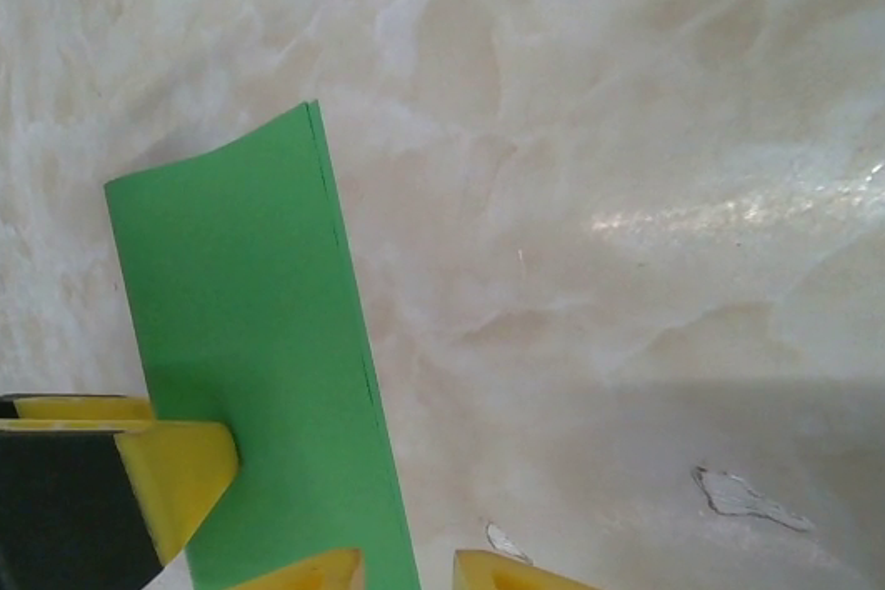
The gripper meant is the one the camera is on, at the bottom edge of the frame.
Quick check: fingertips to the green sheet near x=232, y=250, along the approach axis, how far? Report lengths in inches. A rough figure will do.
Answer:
4
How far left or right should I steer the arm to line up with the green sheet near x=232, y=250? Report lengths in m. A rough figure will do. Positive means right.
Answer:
-0.05
